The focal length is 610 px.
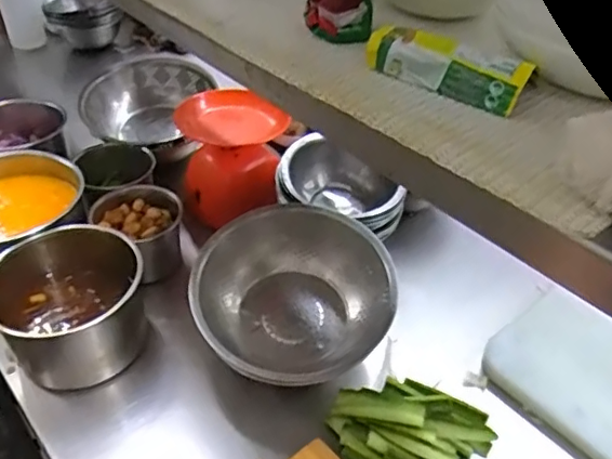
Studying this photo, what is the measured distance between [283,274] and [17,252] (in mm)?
328

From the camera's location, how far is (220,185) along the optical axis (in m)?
0.923

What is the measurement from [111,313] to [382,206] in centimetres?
35.7

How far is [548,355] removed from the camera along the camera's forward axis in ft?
2.410

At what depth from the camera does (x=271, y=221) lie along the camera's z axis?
0.750 meters

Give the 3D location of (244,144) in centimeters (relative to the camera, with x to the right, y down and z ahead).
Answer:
(-9.0, -12.5, 89.0)

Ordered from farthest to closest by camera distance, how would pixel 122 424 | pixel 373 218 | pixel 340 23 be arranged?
pixel 373 218 → pixel 122 424 → pixel 340 23

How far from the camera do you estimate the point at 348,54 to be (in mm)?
474

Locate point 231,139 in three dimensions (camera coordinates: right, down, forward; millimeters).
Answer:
(-110, -134, 898)

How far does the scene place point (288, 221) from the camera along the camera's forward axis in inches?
29.70

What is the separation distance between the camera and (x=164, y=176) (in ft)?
3.501

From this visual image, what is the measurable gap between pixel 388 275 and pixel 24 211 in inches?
19.88

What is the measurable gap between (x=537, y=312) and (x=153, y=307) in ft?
1.657

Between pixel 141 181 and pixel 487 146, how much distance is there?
2.049ft

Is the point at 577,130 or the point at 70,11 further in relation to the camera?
the point at 70,11

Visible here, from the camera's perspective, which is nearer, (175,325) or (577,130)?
(577,130)

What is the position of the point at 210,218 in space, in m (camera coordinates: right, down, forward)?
(-0.149, -0.018, 0.946)

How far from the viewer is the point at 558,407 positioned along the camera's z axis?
712mm

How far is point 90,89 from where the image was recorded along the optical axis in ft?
3.546

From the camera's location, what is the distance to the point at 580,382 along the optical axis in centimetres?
72.1

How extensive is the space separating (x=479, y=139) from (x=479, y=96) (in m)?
0.039

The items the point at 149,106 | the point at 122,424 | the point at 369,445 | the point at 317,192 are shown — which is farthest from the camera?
the point at 149,106

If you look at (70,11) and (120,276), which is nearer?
(120,276)
